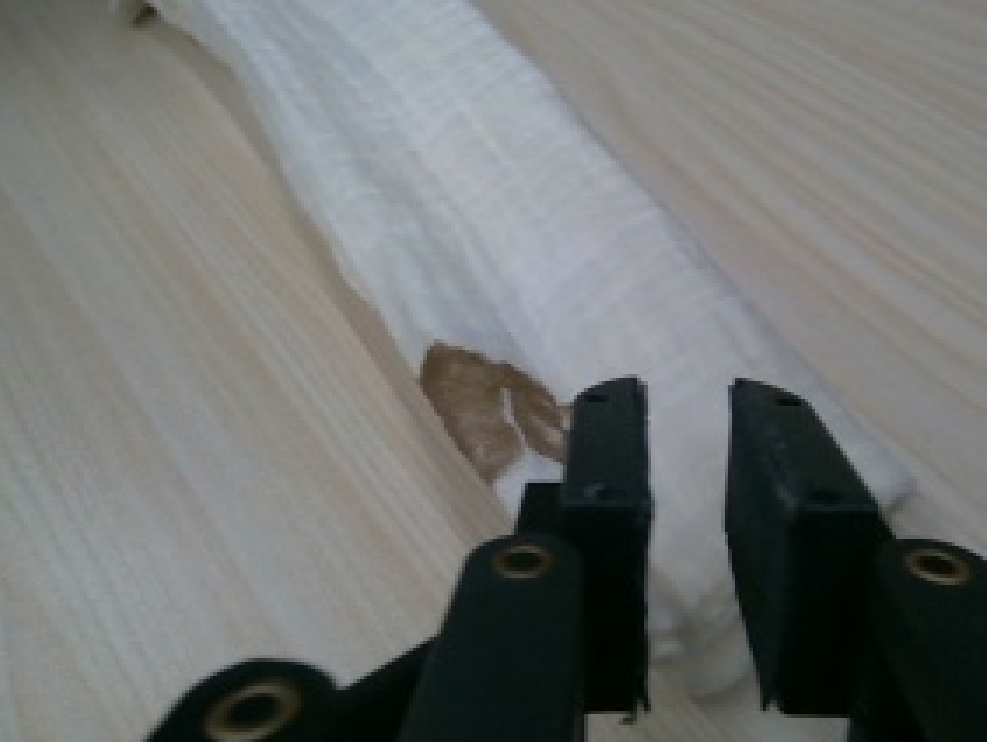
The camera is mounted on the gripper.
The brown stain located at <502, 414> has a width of 0.022 metres.
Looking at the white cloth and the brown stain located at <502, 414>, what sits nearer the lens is the brown stain.
